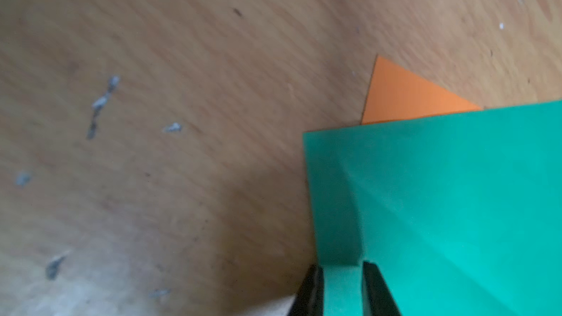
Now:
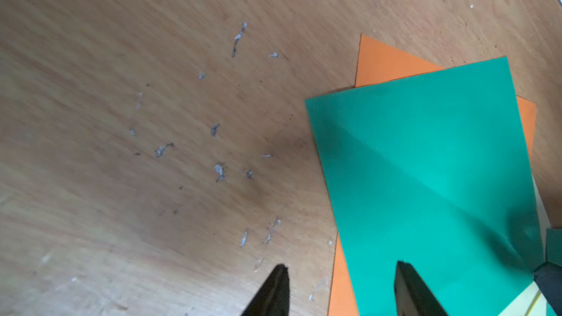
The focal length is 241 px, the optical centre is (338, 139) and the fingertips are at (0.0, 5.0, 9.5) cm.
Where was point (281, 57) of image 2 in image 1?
[187, 130]
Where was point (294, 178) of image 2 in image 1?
out of view
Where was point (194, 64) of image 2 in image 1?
[5, 160]
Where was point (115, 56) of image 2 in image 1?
out of view
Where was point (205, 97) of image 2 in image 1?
[29, 216]
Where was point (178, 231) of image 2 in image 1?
out of view
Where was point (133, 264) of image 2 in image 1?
out of view
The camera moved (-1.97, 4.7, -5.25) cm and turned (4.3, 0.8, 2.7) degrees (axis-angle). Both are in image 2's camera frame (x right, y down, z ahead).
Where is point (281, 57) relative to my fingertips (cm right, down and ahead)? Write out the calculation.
Match in image 1: (187, 130)
Lens distortion: small
With the camera's turn undone = (187, 130) rotated by (-4.3, -0.8, -2.7) degrees = (182, 155)
Shift in x = 182 − 281 = -99 px
Pixels from centre = 182 − 338 = -156 px
Depth = (focal length × move right − pixels from centre × move ahead) / shift = (241 × (-1.97) − (-156) × (-5.25)) / (-99) = (-474.77 − 819) / (-99) = -1293.77 / (-99) = 13.1 cm
Right of the camera ≈ -3.1 cm
Down from the camera ≈ -4.1 cm
Offset = (right, down, depth) − fingertips = (-3.1, -4.1, 13.1) − (0.0, 5.0, 9.5) = (-3.1, -9.1, 3.6) cm
Would closing now pinch that exact spot? no
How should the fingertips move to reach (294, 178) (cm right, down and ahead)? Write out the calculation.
Match in image 1: out of view, so can't triangulate
Depth by eye ≈ 13.1 cm
Right of the camera = (x − centre x) × depth / focal length = (294 − 338) × 13.1 / 241 = -2.4 cm
Down from the camera = (y − centre y) × depth / focal length = (178 − 139) × 13.1 / 241 = 2.1 cm
Offset = (right, down, depth) − fingertips = (-2.4, 2.1, 13.1) − (0.0, 5.0, 9.5) = (-2.4, -2.9, 3.6) cm
Would closing now pinch that exact spot? no
